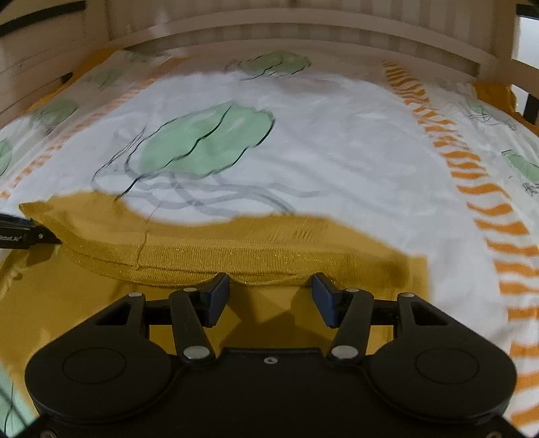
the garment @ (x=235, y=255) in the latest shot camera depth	159 millimetres.
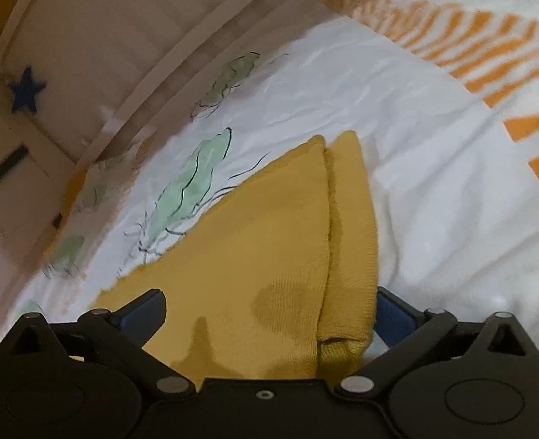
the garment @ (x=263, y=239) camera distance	194 millimetres.
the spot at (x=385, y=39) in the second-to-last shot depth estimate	722 millimetres.
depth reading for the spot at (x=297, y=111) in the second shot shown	330 millimetres.
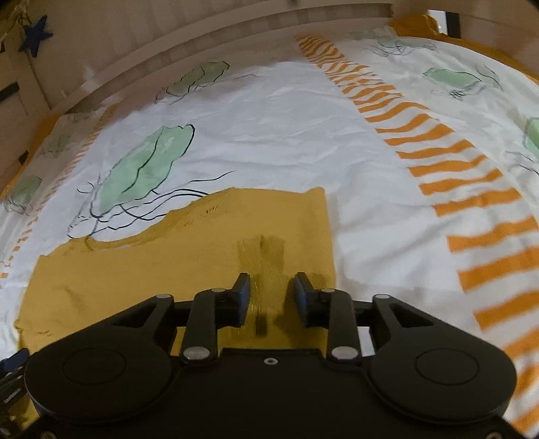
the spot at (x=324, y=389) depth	45 millimetres.
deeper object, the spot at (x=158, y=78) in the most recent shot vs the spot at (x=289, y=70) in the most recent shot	The spot at (x=158, y=78) in the most recent shot.
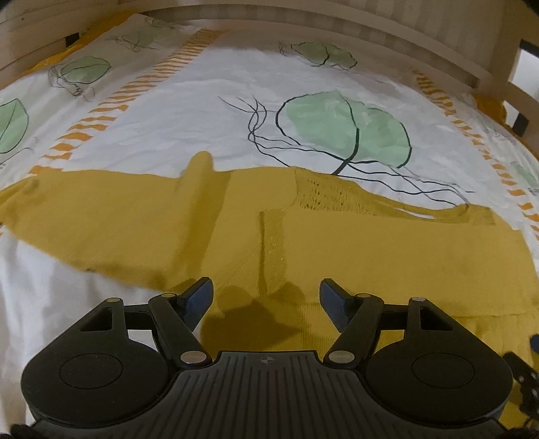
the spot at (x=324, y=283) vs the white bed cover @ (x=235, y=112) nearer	The spot at (x=324, y=283).
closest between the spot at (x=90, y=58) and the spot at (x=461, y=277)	The spot at (x=461, y=277).
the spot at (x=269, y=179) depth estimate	250 millimetres.
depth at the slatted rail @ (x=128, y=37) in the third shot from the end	982 millimetres.
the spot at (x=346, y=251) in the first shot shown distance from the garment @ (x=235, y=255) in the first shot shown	71 millimetres.
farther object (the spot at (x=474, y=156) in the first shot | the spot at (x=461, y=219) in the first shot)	The spot at (x=474, y=156) in the first shot.
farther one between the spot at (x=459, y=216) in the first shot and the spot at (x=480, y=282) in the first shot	The spot at (x=459, y=216) in the first shot.
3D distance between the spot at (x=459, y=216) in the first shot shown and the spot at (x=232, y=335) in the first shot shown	240 millimetres.
